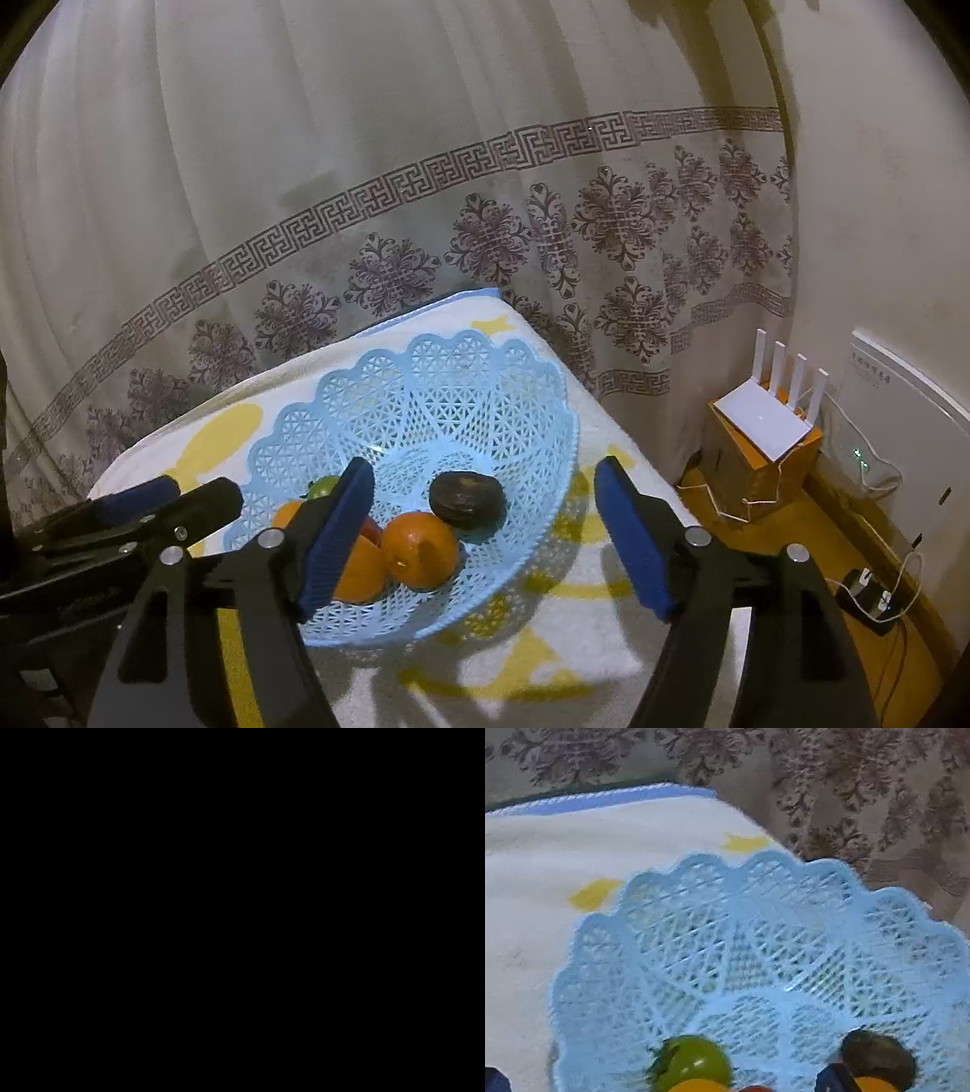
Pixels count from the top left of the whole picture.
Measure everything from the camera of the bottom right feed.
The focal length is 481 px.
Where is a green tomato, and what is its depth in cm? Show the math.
Pixel: (692, 1064)
Edges: (648, 1072), (728, 1057)
Span in pixels = sqrt((728 - 648)^2 + (1072 - 1057)^2) = 81 px
True span ≈ 3.4 cm
Depth = focal length * true span / span in pixels = 481 * 3.4 / 81 = 20.2 cm
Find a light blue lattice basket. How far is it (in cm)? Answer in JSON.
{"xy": [786, 937], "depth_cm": 27.2}
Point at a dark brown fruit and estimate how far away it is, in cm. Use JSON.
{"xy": [879, 1058], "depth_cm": 19.9}
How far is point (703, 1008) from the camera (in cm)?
25.1
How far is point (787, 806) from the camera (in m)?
0.486
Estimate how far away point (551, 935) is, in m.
0.280
